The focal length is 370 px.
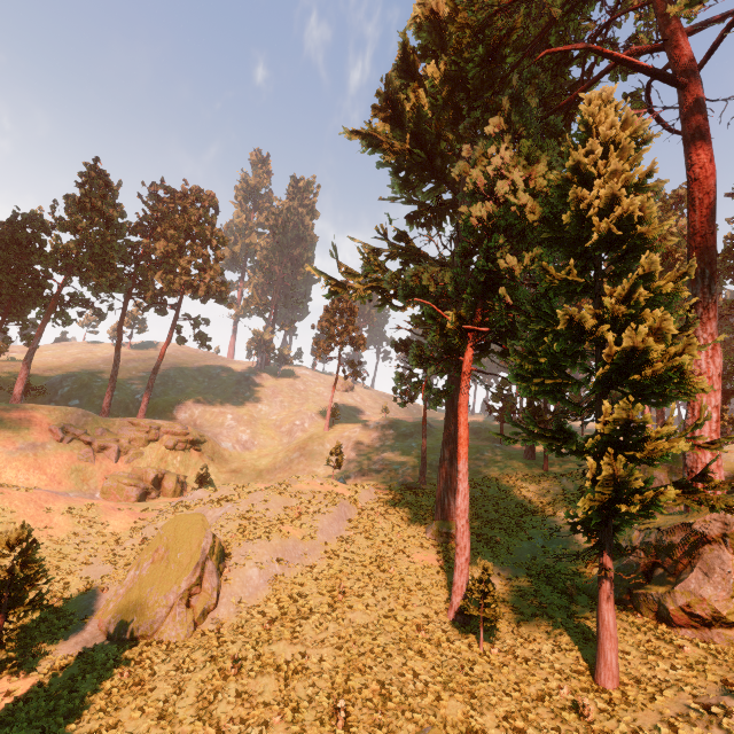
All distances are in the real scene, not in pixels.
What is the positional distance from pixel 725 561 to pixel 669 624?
356 cm

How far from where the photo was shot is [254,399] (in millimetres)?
66312

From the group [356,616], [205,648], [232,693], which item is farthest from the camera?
[356,616]

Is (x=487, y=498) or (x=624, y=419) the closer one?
(x=624, y=419)

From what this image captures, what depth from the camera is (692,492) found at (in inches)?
528

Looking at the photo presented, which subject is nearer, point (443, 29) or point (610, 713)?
point (610, 713)

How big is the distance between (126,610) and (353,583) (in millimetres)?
11060

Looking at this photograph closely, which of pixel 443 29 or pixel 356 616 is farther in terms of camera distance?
pixel 443 29

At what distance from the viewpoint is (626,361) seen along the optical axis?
515 inches

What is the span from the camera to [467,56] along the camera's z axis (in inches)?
980

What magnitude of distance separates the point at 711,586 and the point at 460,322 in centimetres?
1517

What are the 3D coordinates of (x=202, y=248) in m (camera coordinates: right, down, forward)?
(-24.47, -17.65, 54.56)

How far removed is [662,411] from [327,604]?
168 ft

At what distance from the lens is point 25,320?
4562 centimetres

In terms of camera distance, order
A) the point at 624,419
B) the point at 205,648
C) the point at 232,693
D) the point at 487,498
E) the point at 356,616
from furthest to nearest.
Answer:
1. the point at 487,498
2. the point at 356,616
3. the point at 205,648
4. the point at 232,693
5. the point at 624,419

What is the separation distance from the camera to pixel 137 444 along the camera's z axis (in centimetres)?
4162

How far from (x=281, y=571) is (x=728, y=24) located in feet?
119

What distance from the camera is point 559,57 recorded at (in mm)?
24953

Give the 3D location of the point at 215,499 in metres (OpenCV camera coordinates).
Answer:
(-12.63, 11.01, 30.50)

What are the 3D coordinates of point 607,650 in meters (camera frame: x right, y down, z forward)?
(8.79, 10.39, 13.43)

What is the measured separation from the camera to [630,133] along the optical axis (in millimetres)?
15531

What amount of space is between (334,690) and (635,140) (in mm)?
25465

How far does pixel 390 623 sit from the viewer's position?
17.2m
